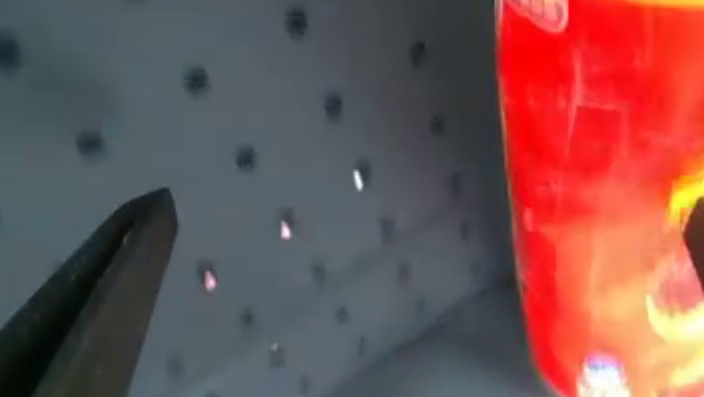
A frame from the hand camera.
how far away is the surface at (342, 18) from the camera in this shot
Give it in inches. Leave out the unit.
5.9
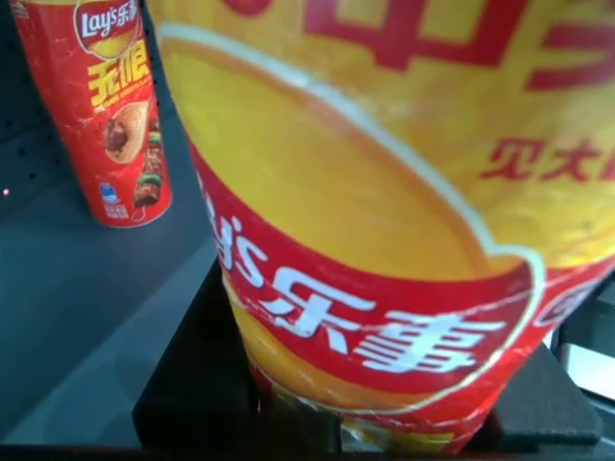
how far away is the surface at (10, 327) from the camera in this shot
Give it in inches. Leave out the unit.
10.3
